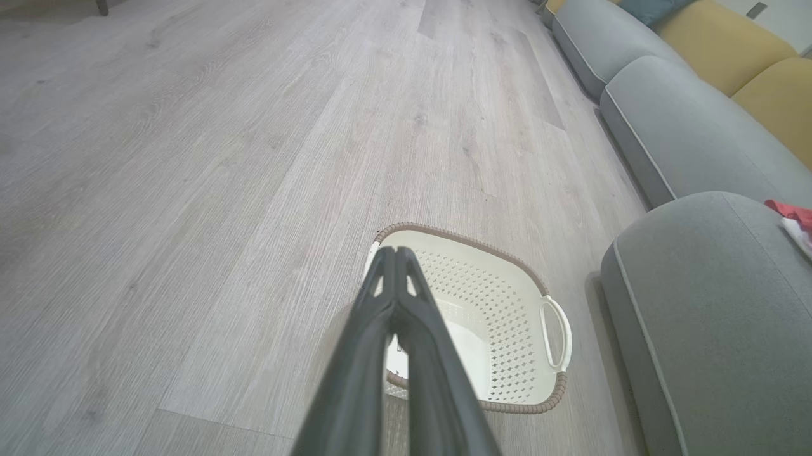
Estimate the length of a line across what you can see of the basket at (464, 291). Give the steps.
True size: about 31.4 cm
Endpoints: (405, 223), (559, 399)
Size in the image = sqrt((559 - 405)^2 + (399 - 223)^2) = 234 px
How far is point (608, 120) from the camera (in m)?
1.548
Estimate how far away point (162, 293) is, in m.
0.453
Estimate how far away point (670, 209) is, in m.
0.630
